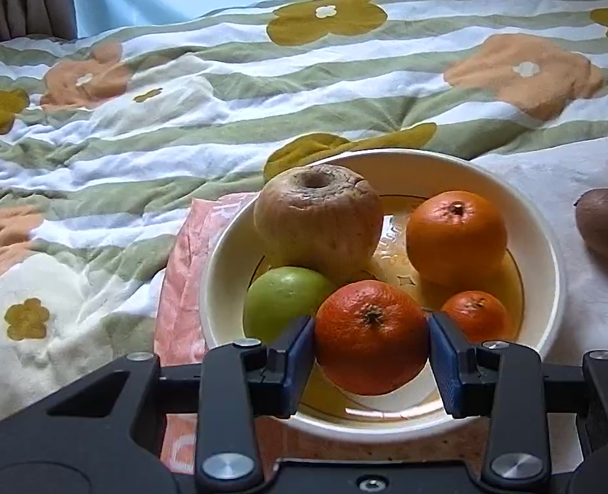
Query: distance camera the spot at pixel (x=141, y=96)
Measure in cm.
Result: 91.5 centimetres
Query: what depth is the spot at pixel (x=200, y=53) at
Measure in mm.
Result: 959 millimetres
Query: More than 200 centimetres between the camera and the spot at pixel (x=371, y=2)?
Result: no
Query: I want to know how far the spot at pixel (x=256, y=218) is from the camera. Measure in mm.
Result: 268 millimetres
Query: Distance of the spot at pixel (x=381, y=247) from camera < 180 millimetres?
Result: no
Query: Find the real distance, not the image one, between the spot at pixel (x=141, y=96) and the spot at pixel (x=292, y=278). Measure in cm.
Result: 81.2 centimetres
